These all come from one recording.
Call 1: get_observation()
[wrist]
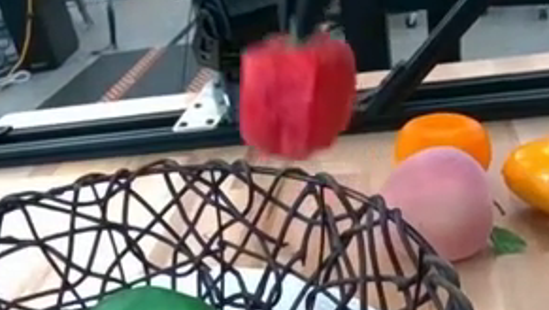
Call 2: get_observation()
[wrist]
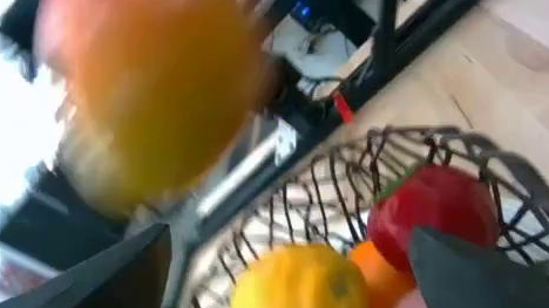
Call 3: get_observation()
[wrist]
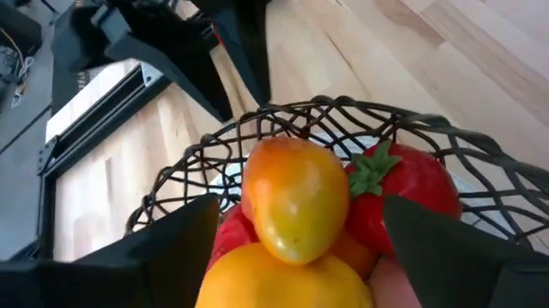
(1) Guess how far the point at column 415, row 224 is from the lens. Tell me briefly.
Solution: The camera is 85 mm from the point at column 415, row 224.
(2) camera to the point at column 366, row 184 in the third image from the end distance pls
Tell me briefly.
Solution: Roughly 549 mm.
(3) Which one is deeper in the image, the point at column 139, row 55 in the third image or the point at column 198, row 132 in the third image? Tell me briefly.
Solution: The point at column 198, row 132 in the third image is farther.
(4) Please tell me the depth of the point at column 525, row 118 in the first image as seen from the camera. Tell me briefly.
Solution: Depth: 624 mm.
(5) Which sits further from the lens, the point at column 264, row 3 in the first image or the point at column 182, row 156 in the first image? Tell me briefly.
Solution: I'd go with the point at column 182, row 156 in the first image.
